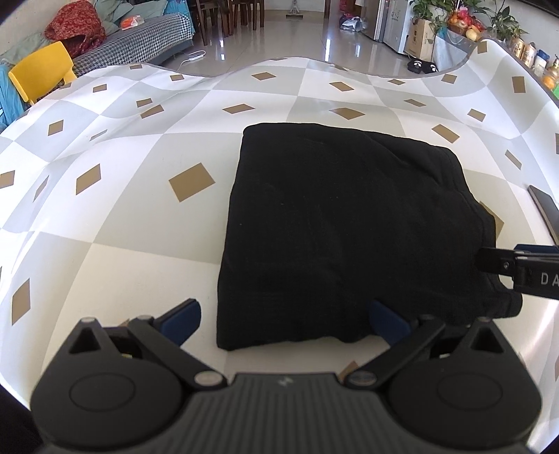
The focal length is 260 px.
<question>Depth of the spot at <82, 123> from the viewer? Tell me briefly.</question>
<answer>45.0 cm from the camera.</answer>
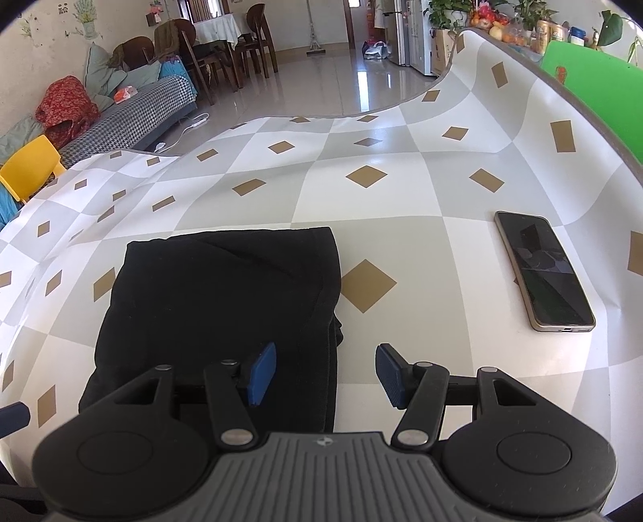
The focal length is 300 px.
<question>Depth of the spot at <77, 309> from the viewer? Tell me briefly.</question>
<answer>31.4 cm from the camera.</answer>
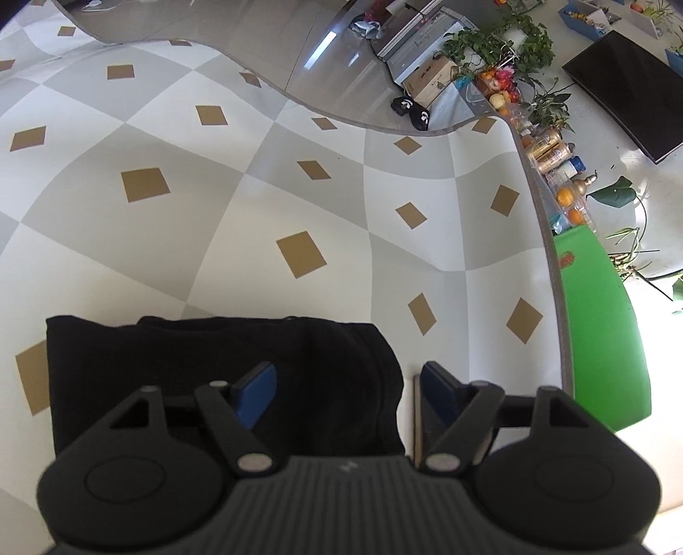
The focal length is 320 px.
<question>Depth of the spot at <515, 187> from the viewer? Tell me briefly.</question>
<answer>42.4 cm from the camera.</answer>
